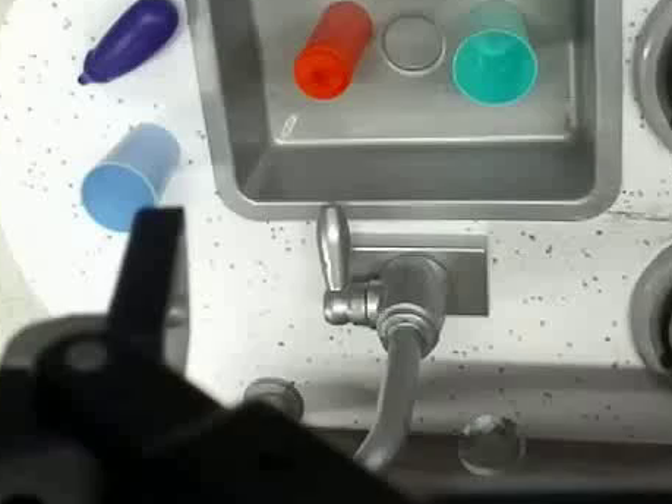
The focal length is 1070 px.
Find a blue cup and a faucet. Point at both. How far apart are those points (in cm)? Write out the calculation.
Blue cup: pixel (126, 182), depth ≈ 64.6 cm
Faucet: pixel (394, 299), depth ≈ 62.7 cm
Difference across the image ≈ 17.3 cm
Depth difference = 64.6 - 62.7 = 1.9 cm
Total distance = sqrt(difference across the image^2 + depth difference^2) = sqrt(17.3^2 + 1.9^2) = 17.4 cm
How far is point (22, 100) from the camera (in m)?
0.711
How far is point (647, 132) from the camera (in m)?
0.617
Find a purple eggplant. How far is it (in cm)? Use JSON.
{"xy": [139, 32], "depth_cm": 64.8}
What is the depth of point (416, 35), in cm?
70.1
